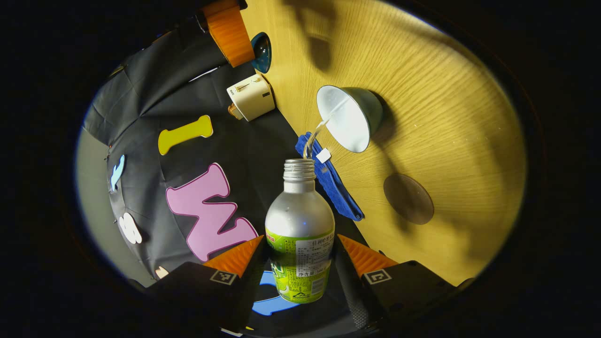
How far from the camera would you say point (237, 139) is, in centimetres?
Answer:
54.2 cm.
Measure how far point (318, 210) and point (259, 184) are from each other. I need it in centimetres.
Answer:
42.7 cm.
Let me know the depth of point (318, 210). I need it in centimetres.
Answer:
10.6 cm.
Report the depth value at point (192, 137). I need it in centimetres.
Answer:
53.1 cm.
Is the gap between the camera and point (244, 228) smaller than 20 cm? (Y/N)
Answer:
N.
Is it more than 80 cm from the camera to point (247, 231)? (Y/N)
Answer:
N.
